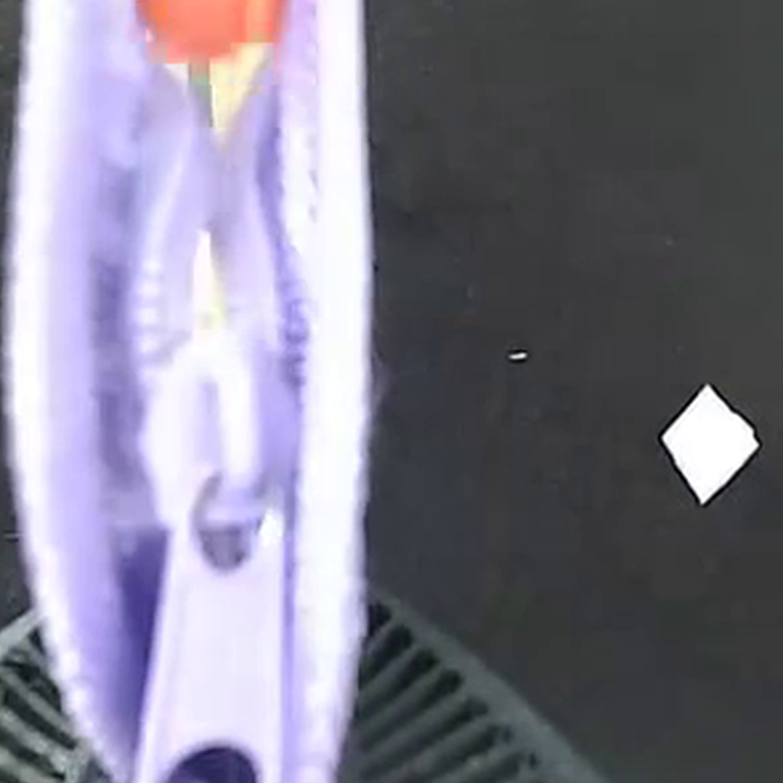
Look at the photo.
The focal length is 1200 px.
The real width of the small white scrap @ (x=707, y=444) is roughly 24 millimetres.
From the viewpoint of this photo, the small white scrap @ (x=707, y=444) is 317 millimetres away.
